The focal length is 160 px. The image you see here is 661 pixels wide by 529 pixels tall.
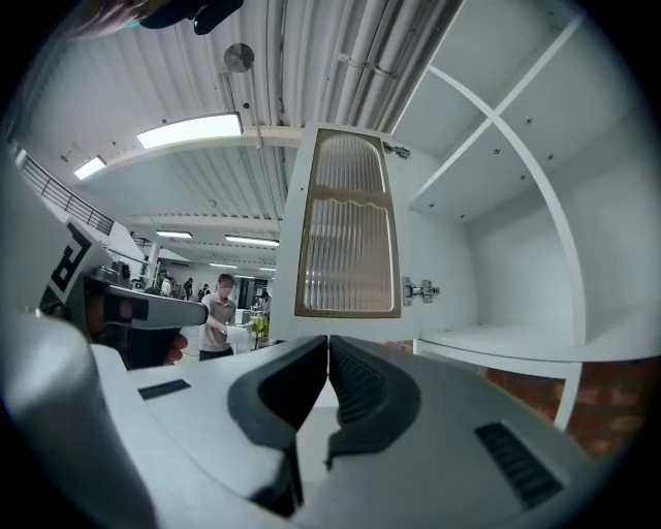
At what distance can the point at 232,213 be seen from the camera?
2696 millimetres

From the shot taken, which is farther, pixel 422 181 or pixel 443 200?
pixel 422 181

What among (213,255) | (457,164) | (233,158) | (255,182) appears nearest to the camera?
(457,164)

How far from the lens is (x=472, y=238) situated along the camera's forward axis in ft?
1.206

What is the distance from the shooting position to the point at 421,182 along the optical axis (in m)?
0.408

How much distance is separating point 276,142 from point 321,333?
157.4cm

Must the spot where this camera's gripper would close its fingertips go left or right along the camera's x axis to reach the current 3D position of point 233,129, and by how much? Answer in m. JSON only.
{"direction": "left", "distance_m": 0.730}

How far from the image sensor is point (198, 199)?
219.2 centimetres

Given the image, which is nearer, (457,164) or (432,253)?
(457,164)

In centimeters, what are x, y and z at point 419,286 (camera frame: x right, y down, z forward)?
(19.3, 5.7, 31.1)

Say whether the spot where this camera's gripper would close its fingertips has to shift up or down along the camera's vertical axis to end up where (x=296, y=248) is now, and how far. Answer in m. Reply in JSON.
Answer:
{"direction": "up", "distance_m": 0.077}

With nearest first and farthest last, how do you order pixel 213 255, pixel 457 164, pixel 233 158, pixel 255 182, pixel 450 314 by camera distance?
pixel 457 164 → pixel 450 314 → pixel 233 158 → pixel 255 182 → pixel 213 255

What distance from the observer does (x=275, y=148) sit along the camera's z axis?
1.419 metres

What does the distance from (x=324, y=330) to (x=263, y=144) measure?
1.618 metres

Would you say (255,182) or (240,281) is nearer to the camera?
(255,182)

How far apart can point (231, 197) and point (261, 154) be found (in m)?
1.390

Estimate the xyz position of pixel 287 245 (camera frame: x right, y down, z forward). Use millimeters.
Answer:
(-87, -30, 305)

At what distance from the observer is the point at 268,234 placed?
339.2 centimetres

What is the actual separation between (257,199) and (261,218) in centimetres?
62.4

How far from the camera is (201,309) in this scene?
133 mm

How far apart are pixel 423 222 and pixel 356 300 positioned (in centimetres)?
26.6

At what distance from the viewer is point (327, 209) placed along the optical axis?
338mm

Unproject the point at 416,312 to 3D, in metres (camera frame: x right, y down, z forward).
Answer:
(0.181, 0.110, 0.296)

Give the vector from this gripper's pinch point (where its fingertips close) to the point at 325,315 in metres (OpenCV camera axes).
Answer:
(-0.003, 0.049, 0.172)

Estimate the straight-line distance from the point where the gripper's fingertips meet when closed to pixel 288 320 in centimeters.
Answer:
18.5

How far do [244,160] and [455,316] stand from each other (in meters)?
2.291

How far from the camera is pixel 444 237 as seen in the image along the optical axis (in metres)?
0.363
